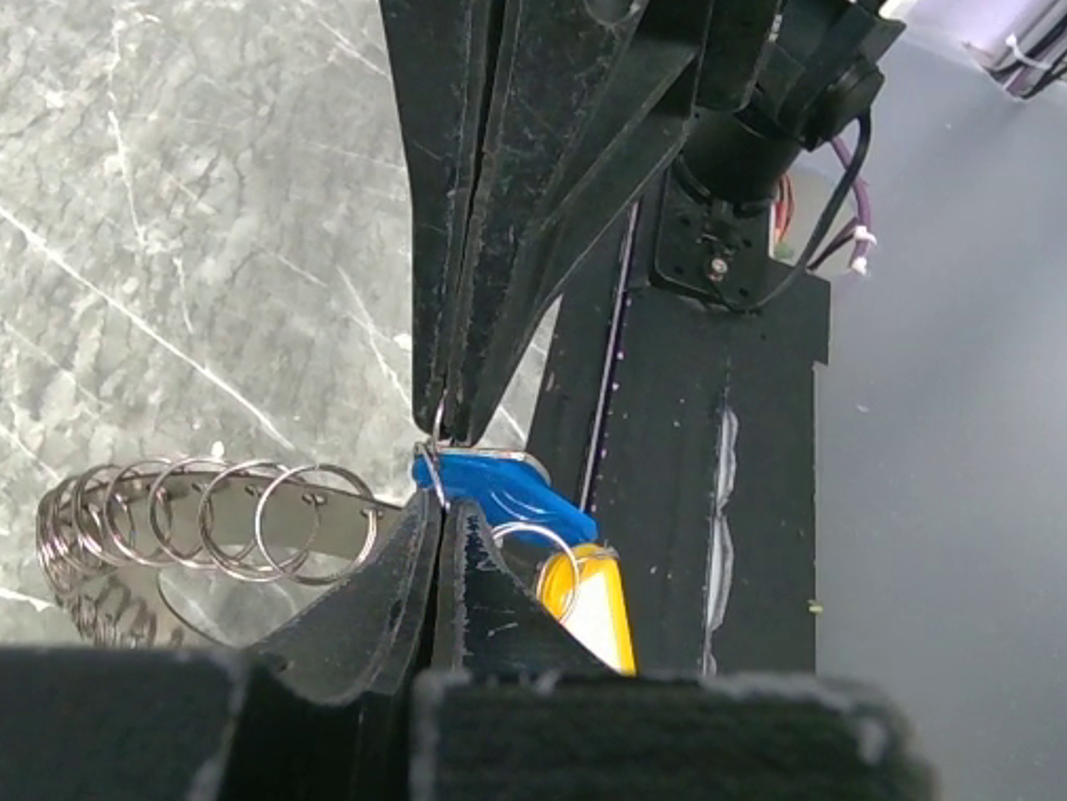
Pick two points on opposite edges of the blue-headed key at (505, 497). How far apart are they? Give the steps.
Physical size ≈ 1.5 cm
Opposite edges: (499, 524), (516, 452)
Apparent size = √((516 − 499)² + (524 − 452)²) = 74 px
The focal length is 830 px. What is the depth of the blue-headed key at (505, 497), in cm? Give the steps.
Depth = focal length × physical size / apparent size = 830 × 1.5 / 74 = 16.8 cm
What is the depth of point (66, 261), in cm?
39.4
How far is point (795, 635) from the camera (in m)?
0.383
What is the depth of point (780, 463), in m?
0.430
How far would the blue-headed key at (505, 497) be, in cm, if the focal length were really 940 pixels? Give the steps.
Depth = focal length × physical size / apparent size = 940 × 1.5 / 74 = 19.1 cm
